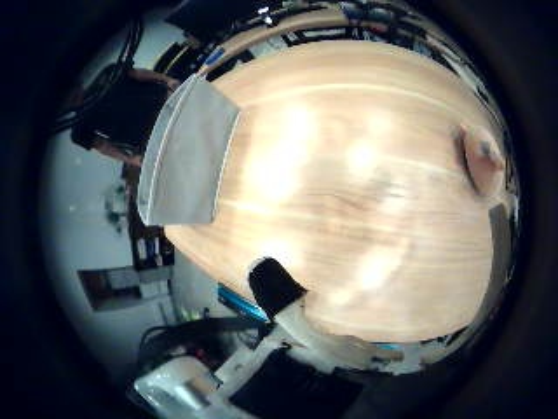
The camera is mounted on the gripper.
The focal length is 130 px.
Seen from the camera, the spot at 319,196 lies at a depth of 21 centimetres.
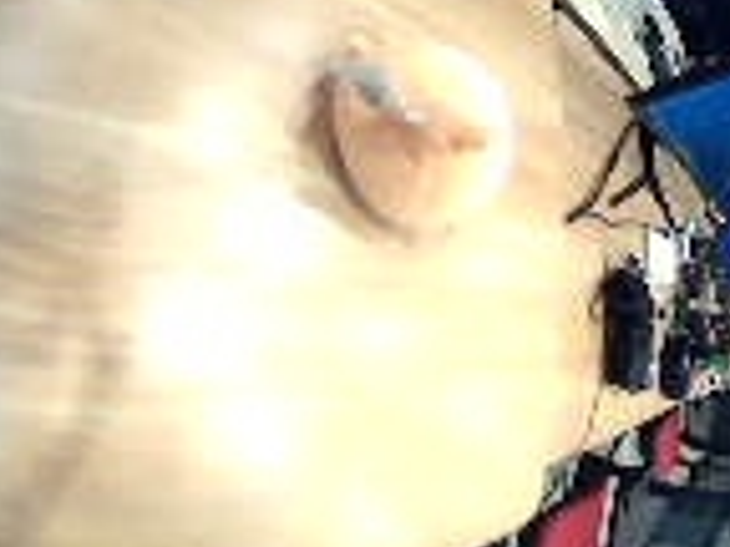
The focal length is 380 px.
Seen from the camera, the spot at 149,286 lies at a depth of 20 centimetres.
